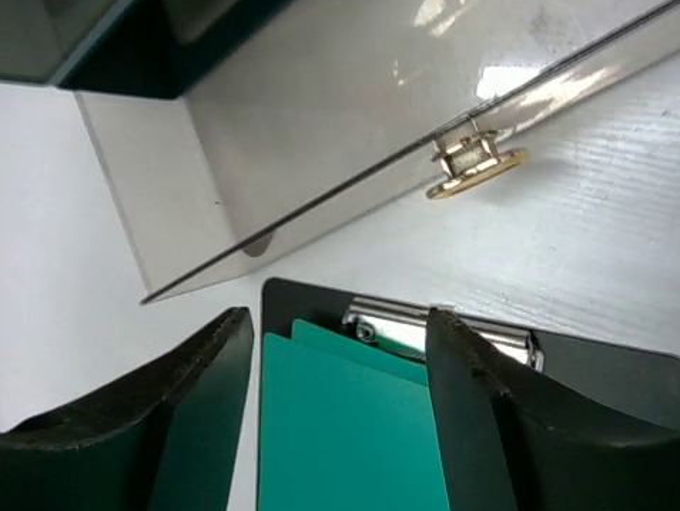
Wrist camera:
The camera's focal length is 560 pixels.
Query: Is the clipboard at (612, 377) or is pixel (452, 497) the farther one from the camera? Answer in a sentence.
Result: My answer is the clipboard at (612, 377).
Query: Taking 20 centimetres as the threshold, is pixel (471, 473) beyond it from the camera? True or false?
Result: false
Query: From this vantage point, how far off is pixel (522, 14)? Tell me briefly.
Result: Somewhere near 23.4 centimetres.
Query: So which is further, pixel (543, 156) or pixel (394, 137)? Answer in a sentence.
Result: The farther one is pixel (394, 137).
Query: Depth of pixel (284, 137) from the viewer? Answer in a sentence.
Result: That's 30.7 centimetres.
